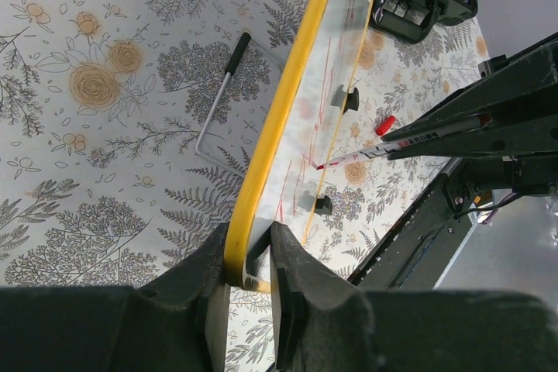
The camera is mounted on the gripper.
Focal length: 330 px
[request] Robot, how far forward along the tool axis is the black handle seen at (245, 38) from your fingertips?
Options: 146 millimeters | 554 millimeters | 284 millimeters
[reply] 284 millimeters
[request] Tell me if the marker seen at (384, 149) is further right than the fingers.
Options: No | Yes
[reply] Yes
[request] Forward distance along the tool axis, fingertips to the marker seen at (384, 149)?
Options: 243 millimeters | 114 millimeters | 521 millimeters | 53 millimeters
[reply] 114 millimeters
